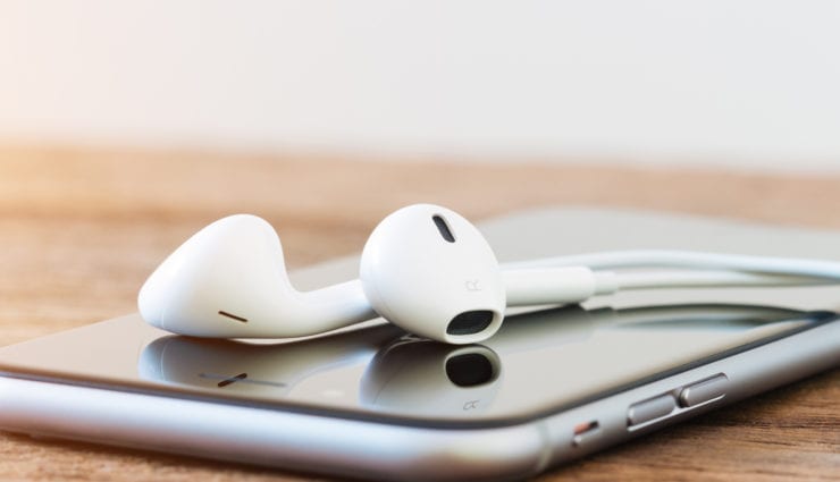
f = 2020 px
(1) If I'm looking through this camera, how far away is the white cable near 706,280? No need to be exact.
Solution: 295 millimeters
(2) How far does the phone side button near 651,409 lie from the point of view of this shot? No need to be exact.
Solution: 239 millimeters
(3) how far apart the phone side button near 651,409 and the white cable near 706,280
No need to be exact.
Solution: 59 millimeters
